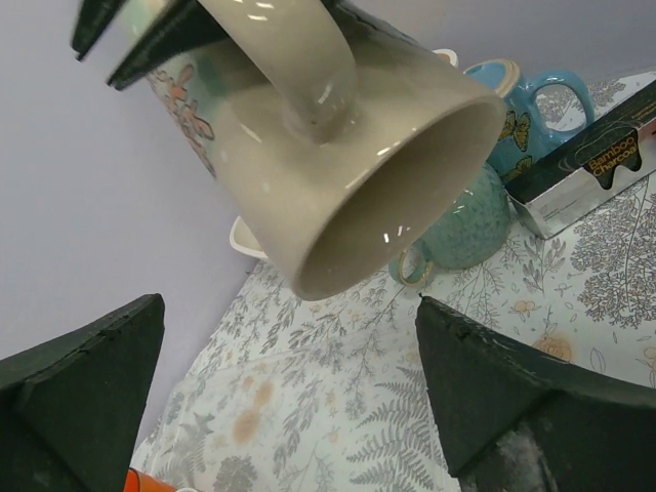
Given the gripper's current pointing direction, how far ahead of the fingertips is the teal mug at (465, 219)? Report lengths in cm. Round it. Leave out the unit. 19
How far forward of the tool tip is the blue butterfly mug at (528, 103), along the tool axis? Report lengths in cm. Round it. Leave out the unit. 29
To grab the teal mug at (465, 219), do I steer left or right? right
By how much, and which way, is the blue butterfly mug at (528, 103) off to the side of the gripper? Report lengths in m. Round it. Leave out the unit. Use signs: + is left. -0.22
